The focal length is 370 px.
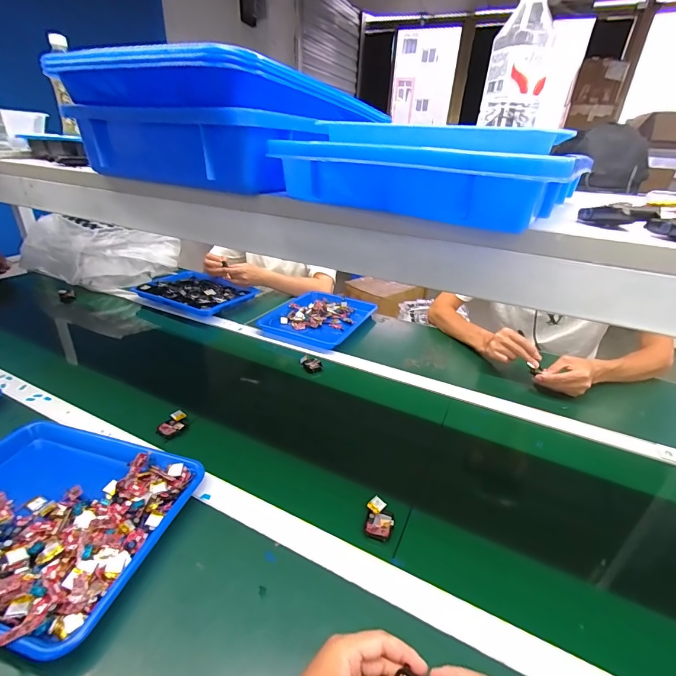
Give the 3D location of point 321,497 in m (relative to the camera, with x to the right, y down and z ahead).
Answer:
(-0.036, 0.337, 0.772)

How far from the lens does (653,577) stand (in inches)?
27.16

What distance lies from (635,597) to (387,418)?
733 mm

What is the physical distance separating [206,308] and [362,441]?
0.687 m

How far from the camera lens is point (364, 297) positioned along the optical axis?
236.4 centimetres

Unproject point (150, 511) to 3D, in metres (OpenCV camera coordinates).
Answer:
(-0.250, 0.230, 0.486)

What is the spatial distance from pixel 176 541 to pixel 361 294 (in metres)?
2.051

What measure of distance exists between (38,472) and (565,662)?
2.517 feet

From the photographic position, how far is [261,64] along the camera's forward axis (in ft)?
0.923

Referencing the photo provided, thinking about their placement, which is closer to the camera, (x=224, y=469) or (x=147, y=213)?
(x=147, y=213)

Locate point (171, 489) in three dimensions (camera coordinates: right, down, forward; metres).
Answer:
(-0.229, 0.208, 0.502)

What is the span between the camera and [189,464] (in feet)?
1.748

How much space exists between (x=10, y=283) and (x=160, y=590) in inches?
52.43

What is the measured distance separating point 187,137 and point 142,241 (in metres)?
1.021

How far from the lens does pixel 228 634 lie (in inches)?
15.13

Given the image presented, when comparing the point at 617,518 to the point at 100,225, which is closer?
the point at 617,518

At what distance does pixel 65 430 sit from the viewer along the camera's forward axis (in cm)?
61.1

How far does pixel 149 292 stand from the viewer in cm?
106.5

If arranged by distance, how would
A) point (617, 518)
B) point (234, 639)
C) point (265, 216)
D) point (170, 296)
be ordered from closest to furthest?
point (265, 216), point (234, 639), point (617, 518), point (170, 296)

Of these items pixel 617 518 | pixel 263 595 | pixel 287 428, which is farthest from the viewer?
pixel 287 428

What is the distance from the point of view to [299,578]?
1.413 feet

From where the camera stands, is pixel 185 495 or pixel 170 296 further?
pixel 170 296

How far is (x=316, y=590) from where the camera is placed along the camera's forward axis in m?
0.417
